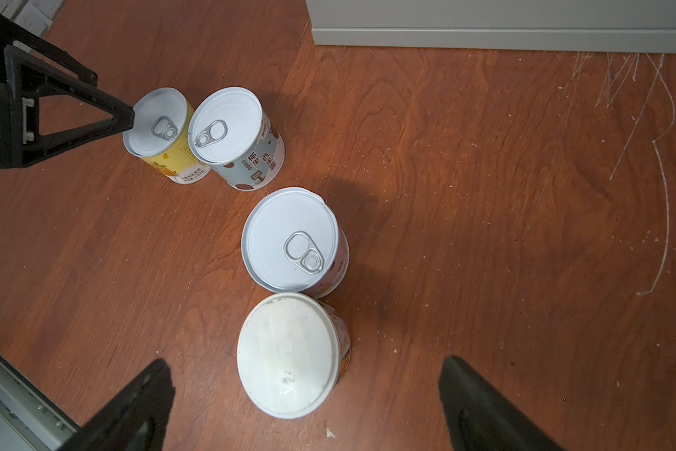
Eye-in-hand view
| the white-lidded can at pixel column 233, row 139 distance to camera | 26.0 centimetres |
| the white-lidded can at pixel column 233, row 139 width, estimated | 6.9 centimetres |
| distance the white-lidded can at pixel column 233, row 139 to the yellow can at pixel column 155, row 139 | 8.6 centimetres |
